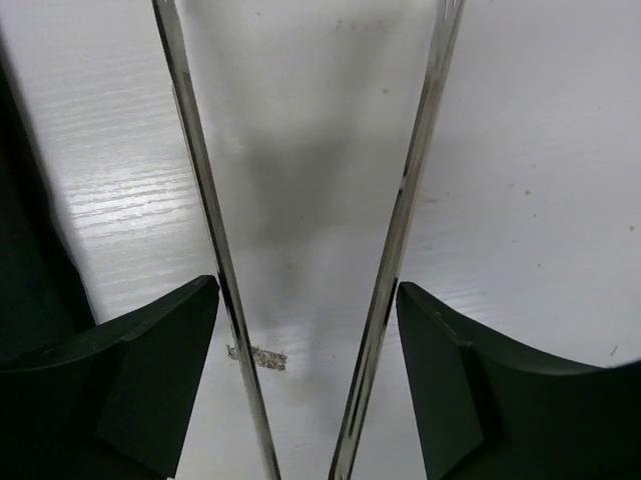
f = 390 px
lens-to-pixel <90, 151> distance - 17 cm
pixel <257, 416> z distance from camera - 21 cm
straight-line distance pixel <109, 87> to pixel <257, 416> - 17 cm
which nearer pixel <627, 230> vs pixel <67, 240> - pixel <67, 240>
